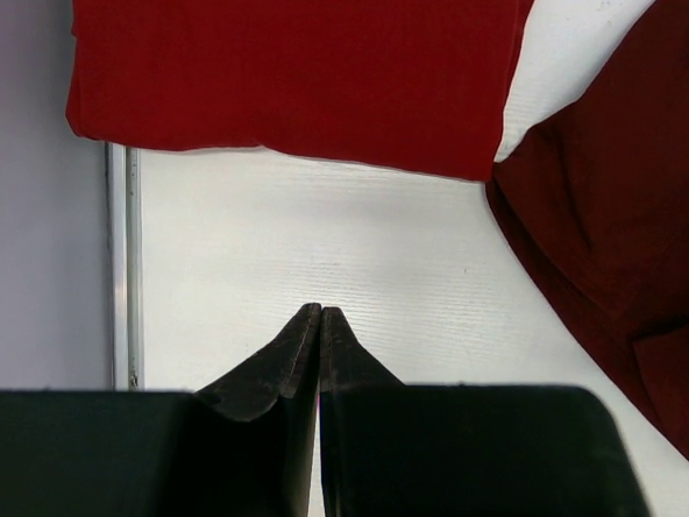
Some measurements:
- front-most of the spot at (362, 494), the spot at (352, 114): the spot at (362, 494)
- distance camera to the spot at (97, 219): 34.1 cm
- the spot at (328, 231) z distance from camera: 30.2 cm
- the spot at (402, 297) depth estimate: 30.4 cm
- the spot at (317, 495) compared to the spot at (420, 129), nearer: the spot at (317, 495)
